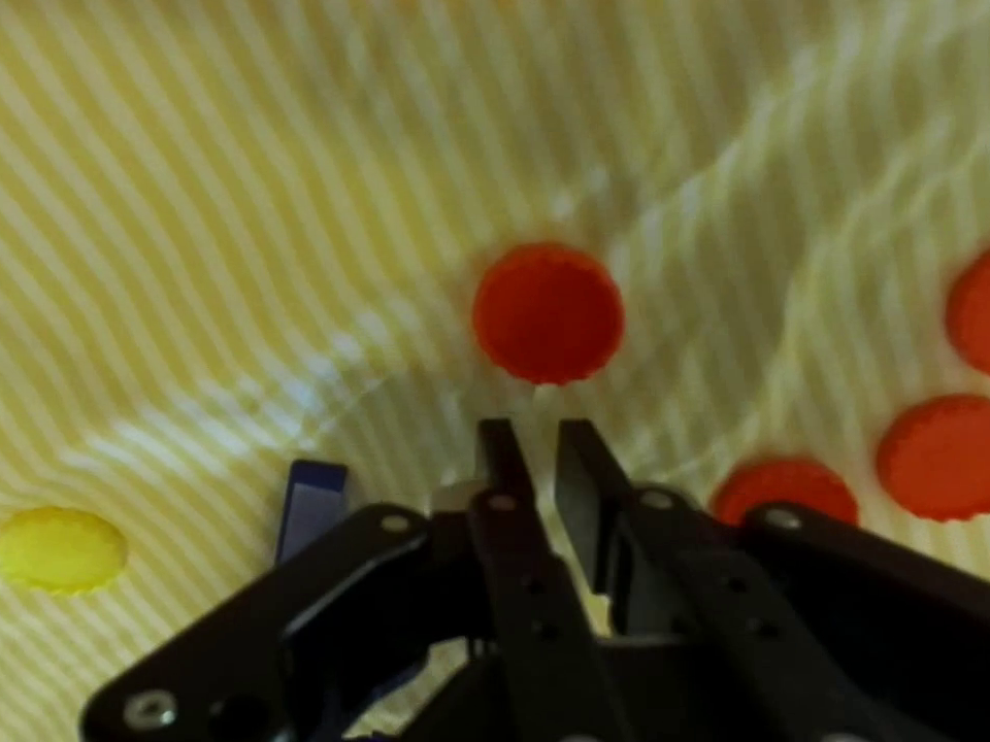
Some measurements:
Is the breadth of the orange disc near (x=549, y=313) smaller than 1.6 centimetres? no
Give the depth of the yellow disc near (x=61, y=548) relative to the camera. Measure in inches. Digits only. 7.9
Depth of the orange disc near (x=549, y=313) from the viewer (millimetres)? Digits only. 161
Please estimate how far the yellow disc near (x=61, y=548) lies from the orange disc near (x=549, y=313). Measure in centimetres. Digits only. 14.1
